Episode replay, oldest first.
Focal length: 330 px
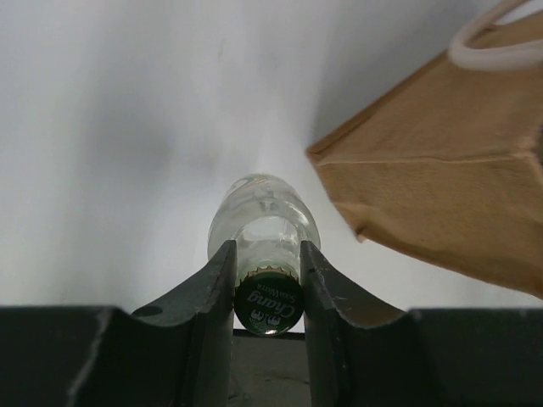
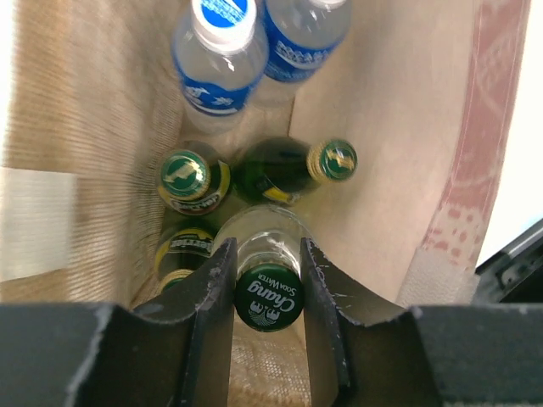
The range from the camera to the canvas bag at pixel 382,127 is 22.6 cm.
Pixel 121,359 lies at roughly 3.1 cm from the camera.
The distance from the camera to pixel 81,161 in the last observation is 14.1 cm.
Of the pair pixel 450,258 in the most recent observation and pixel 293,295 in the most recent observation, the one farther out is pixel 450,258 in the most recent observation.
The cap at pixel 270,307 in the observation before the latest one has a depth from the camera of 11.7 cm.
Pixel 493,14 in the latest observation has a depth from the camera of 15.8 cm.
